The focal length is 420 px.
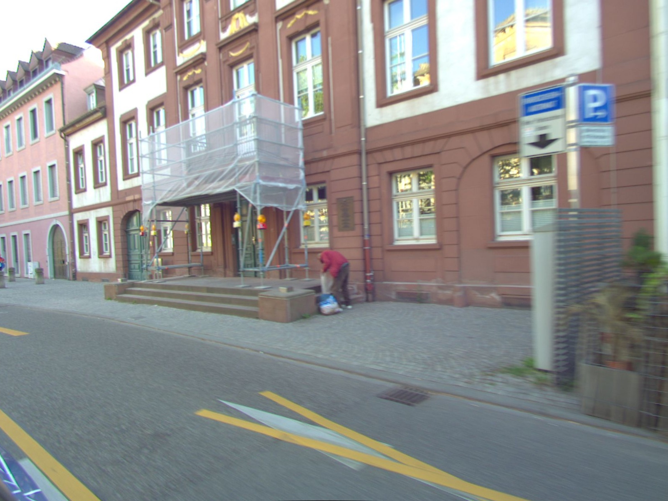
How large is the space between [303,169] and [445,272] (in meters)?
4.48

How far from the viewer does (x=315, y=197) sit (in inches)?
481

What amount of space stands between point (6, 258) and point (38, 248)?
236 inches

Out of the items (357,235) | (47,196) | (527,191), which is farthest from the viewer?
(47,196)

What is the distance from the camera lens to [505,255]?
823 centimetres

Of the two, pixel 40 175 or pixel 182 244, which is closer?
pixel 182 244

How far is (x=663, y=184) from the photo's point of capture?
6638 mm

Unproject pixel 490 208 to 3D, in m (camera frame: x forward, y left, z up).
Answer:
(8.37, -3.13, 0.81)

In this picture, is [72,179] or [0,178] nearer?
[72,179]

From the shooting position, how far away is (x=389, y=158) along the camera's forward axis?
9694 millimetres

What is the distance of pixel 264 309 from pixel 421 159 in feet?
15.3

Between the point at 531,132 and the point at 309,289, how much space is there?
19.1 ft

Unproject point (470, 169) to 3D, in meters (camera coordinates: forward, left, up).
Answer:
(8.57, -2.81, 1.61)

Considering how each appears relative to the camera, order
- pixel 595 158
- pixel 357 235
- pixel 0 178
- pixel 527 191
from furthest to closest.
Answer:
pixel 0 178, pixel 357 235, pixel 527 191, pixel 595 158

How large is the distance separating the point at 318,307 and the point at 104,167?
16421 mm

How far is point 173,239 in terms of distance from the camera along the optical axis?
15.9m

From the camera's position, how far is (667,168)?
257 inches

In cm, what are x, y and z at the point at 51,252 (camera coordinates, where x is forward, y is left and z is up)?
(2465, 1684, -14)

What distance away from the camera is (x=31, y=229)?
25979 millimetres

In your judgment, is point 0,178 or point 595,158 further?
point 0,178

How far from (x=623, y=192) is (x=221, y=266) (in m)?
10.8

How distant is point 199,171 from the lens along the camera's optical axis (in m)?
11.1

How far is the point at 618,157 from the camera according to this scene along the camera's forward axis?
22.9 feet
